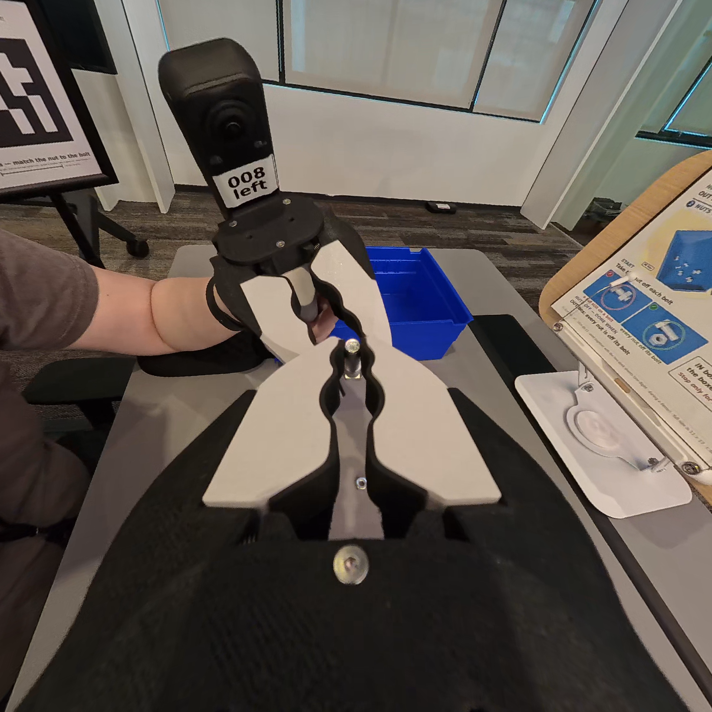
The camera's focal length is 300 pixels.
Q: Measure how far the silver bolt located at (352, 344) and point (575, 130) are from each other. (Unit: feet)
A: 12.0 feet
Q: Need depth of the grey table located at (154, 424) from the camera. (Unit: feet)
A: 1.3 feet
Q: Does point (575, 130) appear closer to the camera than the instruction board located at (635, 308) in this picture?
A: no
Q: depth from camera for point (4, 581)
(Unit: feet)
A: 1.0 feet
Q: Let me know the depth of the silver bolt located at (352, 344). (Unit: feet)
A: 0.4 feet
